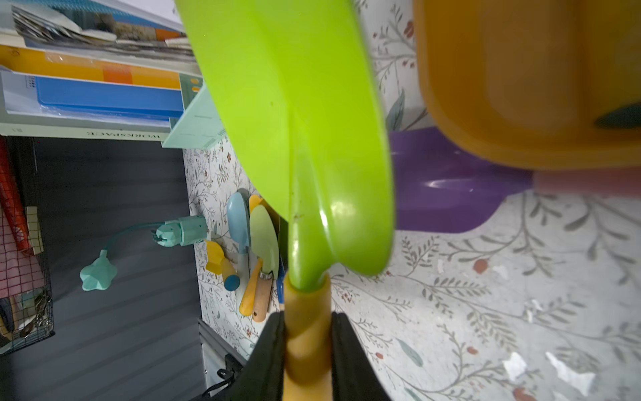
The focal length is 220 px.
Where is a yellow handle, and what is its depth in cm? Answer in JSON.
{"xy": [308, 306], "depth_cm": 7.4}
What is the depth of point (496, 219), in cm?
14.9
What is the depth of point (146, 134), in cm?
39.1
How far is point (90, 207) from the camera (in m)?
0.53
